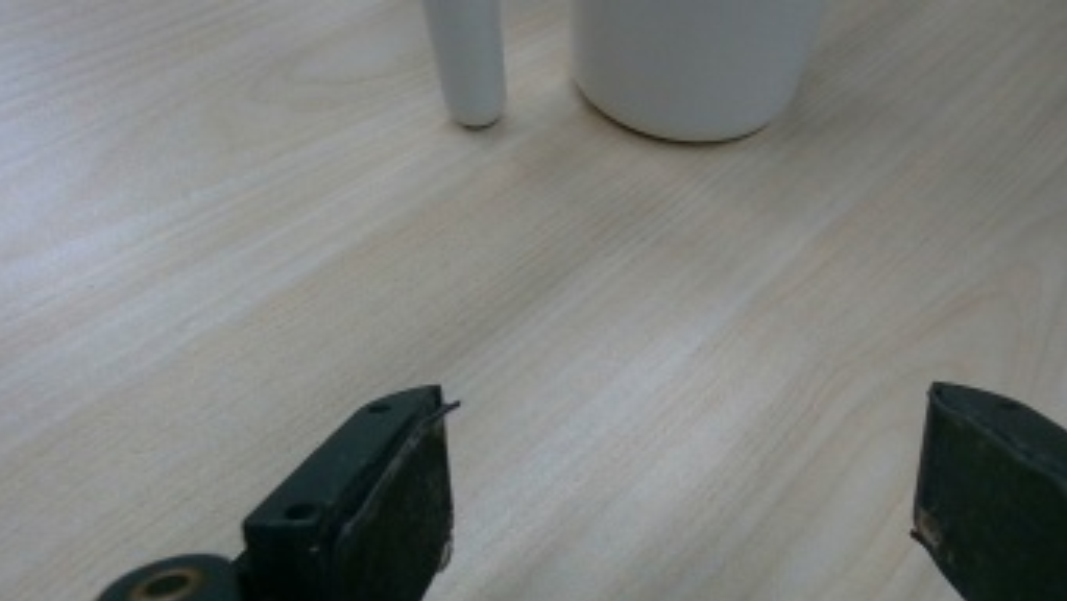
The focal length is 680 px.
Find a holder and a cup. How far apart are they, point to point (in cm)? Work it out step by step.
Holder: pixel (467, 57), depth ≈ 17.4 cm
Cup: pixel (696, 61), depth ≈ 17.7 cm
Gap in the image plane ≈ 5.9 cm
Depth gap = 17.7 − 17.4 = 0.3 cm
Straight-line distance = √(gap in the image plane² + depth gap²) = √(5.9² + 0.3²) = 5.9 cm
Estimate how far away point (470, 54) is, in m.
0.174
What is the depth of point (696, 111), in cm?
18.9
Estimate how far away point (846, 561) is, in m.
0.131
